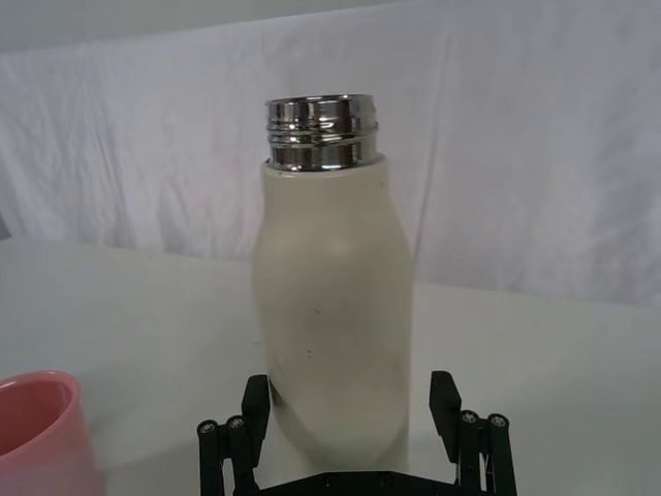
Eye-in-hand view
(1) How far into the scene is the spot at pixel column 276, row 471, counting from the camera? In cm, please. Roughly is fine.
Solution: 27
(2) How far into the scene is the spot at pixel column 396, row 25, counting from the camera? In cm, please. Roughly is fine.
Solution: 45
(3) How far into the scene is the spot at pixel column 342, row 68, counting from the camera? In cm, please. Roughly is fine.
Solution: 49
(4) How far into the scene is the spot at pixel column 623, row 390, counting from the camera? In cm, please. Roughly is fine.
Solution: 31
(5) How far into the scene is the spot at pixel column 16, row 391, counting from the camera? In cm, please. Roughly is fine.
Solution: 23
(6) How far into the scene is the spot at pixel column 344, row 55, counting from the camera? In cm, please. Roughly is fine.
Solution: 48
